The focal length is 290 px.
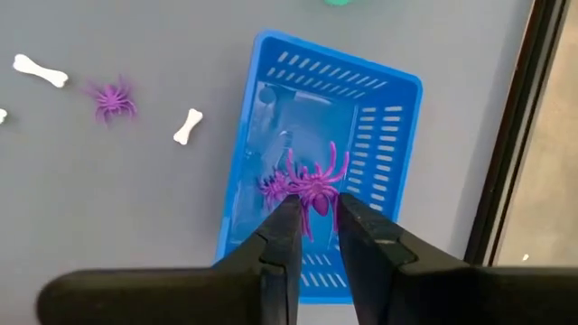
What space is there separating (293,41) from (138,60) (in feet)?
0.335

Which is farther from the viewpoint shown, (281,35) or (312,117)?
(312,117)

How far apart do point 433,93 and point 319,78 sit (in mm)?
127

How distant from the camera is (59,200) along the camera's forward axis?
182mm

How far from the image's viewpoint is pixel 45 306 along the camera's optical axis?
36mm

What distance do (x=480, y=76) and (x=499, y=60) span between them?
3.0 cm

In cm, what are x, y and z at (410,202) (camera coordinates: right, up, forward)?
(11.0, -3.8, 26.8)

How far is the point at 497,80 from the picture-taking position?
0.940 feet

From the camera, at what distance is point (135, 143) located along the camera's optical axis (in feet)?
0.630

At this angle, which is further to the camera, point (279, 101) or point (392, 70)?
point (279, 101)

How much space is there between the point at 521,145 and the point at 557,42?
0.106 meters

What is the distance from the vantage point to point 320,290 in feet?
0.626

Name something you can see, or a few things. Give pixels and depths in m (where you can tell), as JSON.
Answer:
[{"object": "blue tray", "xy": [379, 117], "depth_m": 0.216}, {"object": "purple spider", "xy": [318, 181]}]

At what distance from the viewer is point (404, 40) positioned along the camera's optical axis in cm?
24.9

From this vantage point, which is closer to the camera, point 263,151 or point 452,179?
point 263,151

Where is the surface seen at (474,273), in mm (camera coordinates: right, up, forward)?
(25, -15, 40)

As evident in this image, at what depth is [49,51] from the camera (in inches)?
6.78

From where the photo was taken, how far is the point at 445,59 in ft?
0.868
